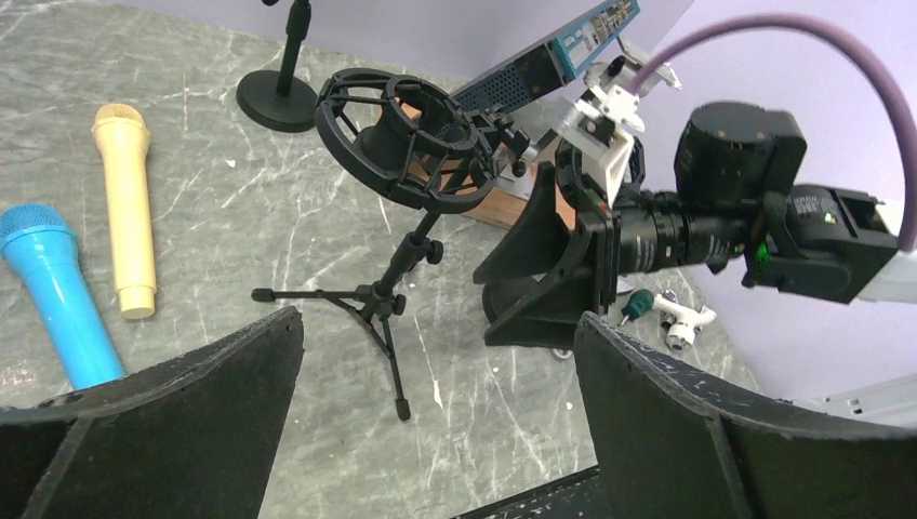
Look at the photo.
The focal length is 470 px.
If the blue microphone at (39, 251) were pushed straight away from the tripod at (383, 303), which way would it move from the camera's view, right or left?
left

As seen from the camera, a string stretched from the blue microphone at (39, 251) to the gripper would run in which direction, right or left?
right

